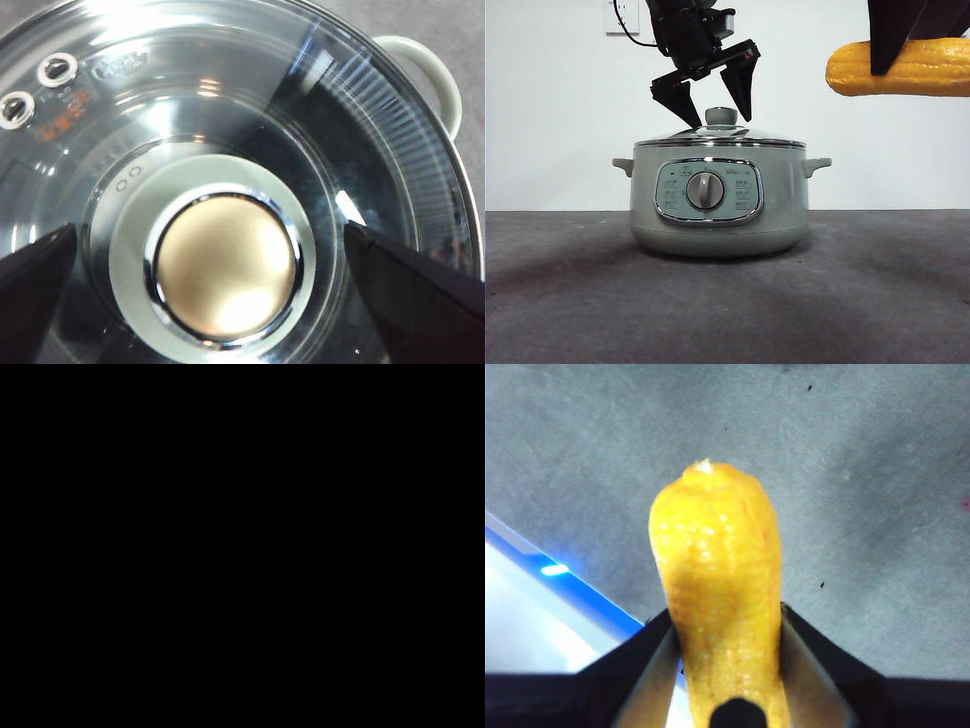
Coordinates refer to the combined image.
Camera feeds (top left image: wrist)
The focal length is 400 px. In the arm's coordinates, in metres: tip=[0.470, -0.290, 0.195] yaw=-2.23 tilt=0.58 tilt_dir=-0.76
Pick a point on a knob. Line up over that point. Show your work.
Knob: at (222, 263)
Where the gripper would land: (211, 234)
Offset right in the picture ≈ 0.003 m
Offset up in the picture ≈ -0.008 m
Picture right, in the arm's axes = (cos(yaw), sin(yaw)) = (cos(-2.23), sin(-2.23)) = (-0.612, -0.790)
Picture up, in the arm's axes = (-sin(yaw), cos(yaw)) = (0.790, -0.612)
Move = offset right × picture right + offset up × picture up = 0.003 × (-0.612, -0.790) + (-0.008) × (0.790, -0.612) = (-0.008, 0.003) m
New position = tip + move = (0.470, -0.290) + (-0.008, 0.003) = (0.462, -0.287) m
Distance to move = √((-0.008)² + 0.003²) = 0.009 m
Lined up already (within 0.02 m)? 0.009 < 0.02, so yes
